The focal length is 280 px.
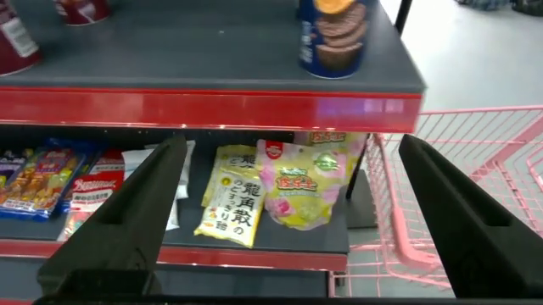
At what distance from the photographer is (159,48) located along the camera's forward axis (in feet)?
1.087

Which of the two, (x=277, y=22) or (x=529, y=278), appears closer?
(x=529, y=278)

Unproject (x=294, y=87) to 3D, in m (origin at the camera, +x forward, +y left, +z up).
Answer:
(0.269, -0.025, 0.062)

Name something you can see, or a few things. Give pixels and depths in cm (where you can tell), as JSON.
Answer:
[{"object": "green bag", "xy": [310, 187], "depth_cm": 52.8}, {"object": "blue can", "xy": [335, 35], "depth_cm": 24.2}, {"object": "yellow-white bag", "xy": [233, 207], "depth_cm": 62.0}, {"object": "pink wire cart", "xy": [400, 227]}]

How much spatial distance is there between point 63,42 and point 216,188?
39.8cm

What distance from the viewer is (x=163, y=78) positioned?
281 millimetres

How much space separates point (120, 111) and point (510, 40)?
9.942 ft

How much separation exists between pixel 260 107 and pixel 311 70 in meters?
0.062

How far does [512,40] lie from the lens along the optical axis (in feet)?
7.419

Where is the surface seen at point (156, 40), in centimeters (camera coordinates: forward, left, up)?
(34.7, 14.1, 14.0)

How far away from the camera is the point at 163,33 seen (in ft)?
1.185

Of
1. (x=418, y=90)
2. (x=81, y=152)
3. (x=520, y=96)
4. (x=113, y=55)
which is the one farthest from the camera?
(x=520, y=96)

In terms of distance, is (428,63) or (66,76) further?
(428,63)

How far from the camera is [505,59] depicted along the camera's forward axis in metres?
2.093

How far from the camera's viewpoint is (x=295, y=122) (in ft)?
0.909

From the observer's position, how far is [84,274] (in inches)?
2.46

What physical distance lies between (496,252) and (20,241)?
82.9cm

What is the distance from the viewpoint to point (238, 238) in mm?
584
